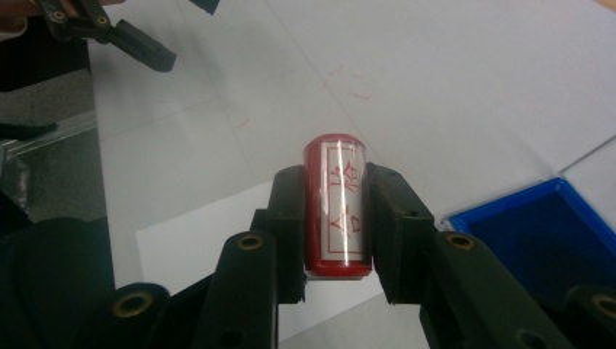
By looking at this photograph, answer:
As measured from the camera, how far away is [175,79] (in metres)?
0.30

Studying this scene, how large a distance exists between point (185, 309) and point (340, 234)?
0.04 metres

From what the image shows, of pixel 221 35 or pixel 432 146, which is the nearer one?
pixel 432 146

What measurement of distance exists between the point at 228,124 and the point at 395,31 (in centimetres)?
19.4

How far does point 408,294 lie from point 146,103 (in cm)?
28.5

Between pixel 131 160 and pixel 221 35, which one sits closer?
pixel 131 160

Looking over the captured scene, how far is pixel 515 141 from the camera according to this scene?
240mm

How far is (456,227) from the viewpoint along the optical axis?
0.19 meters

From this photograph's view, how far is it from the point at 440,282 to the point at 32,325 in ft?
1.06

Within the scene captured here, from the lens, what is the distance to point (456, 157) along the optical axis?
23.5 centimetres

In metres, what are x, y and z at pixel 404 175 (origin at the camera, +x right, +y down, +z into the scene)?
(0.071, 0.001, 0.230)

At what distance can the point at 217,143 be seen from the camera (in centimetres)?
25.7

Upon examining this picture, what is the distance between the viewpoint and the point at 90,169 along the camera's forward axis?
41.81 inches

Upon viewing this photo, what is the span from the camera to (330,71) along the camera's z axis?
0.29 m

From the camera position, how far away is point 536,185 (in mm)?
200

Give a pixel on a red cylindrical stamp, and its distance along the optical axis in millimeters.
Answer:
(336,199), 90 millimeters

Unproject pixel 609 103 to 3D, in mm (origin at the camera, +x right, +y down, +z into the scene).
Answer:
(244, -57, 254)

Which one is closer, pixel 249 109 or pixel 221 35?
pixel 249 109
